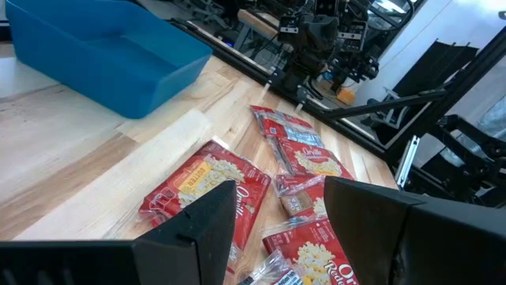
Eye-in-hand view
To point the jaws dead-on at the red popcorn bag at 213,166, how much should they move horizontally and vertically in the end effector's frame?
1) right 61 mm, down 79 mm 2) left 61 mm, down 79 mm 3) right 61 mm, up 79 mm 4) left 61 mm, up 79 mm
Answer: 2
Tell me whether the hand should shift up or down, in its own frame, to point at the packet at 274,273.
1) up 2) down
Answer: 2
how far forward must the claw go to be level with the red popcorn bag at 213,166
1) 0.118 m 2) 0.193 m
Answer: 2
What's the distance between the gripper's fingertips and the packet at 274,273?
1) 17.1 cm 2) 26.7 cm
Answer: 1
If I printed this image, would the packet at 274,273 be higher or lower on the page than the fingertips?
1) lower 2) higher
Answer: 1
